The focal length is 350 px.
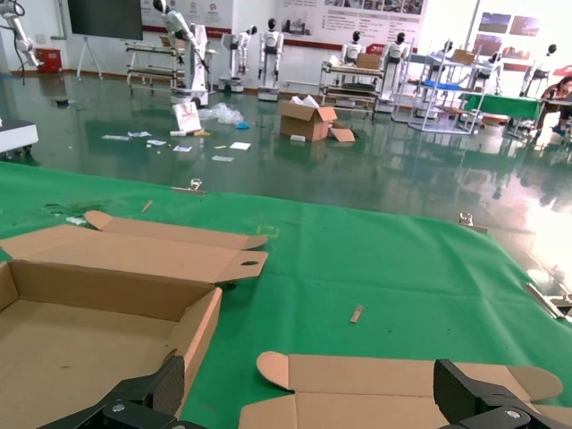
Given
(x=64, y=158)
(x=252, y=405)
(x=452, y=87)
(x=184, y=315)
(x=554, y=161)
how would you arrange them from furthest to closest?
(x=452, y=87) → (x=554, y=161) → (x=64, y=158) → (x=184, y=315) → (x=252, y=405)

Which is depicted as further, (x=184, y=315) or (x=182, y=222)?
(x=182, y=222)

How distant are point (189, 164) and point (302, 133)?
1.580 metres

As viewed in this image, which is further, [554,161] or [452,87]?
[452,87]

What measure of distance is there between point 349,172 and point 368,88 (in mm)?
2725

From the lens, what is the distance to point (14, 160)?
2.584 m

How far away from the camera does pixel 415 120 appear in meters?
5.330

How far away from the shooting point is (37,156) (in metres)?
2.850

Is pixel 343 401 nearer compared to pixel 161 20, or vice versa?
pixel 343 401

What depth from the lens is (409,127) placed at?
5.130 m

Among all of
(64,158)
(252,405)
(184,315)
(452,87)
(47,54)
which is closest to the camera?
(252,405)

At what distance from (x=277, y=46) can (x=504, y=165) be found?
3770mm

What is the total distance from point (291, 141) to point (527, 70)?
3664mm

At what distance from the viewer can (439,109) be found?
528.9 centimetres

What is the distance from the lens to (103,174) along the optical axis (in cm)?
270.0

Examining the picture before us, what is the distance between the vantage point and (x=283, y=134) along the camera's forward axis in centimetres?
431.4

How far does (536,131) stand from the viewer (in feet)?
16.397

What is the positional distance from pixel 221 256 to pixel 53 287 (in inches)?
7.99

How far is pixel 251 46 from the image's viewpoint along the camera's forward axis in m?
5.787

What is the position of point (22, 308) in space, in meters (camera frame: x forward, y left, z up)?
(0.389, 0.298, -0.103)

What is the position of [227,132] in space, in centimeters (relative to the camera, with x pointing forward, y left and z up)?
(409.1, 70.6, 98.3)

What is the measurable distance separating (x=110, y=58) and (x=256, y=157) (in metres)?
3.976

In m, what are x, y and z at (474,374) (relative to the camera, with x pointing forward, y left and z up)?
(0.368, -0.198, -0.167)
